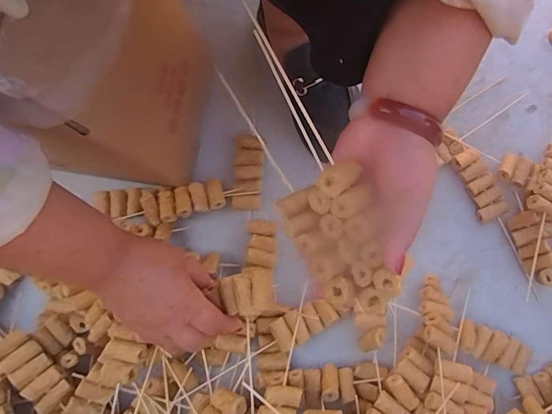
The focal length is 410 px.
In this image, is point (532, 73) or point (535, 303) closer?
point (535, 303)

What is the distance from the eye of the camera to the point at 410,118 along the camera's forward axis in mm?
278

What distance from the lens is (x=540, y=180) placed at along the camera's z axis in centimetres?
46.6

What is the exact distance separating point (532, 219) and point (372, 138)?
0.311 meters

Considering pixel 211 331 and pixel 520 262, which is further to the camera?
pixel 520 262

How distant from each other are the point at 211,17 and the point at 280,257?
1.227 ft

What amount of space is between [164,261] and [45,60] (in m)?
0.172

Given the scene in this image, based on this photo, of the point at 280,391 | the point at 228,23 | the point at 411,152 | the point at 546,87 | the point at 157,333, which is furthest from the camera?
the point at 228,23

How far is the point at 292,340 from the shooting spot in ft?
1.558

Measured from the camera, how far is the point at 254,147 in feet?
1.874

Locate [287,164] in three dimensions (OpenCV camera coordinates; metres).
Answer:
(0.019, -0.059, 0.583)

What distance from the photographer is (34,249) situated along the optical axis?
0.996 ft

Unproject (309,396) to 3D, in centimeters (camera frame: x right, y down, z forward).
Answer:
(4.0, 21.3, 46.0)

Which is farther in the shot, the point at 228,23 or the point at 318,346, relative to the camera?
the point at 228,23

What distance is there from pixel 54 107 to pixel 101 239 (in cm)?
9.9

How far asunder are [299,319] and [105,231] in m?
0.243

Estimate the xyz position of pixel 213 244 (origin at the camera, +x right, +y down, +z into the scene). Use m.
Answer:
(-0.077, 0.048, 0.545)

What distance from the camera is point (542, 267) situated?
1.500 feet

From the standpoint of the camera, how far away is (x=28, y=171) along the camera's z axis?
29.5cm

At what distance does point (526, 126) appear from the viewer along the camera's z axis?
0.529m

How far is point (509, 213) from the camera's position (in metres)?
0.495

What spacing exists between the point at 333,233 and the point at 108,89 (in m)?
0.223

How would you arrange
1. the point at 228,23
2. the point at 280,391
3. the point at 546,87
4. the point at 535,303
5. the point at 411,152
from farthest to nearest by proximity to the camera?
the point at 228,23
the point at 546,87
the point at 535,303
the point at 280,391
the point at 411,152
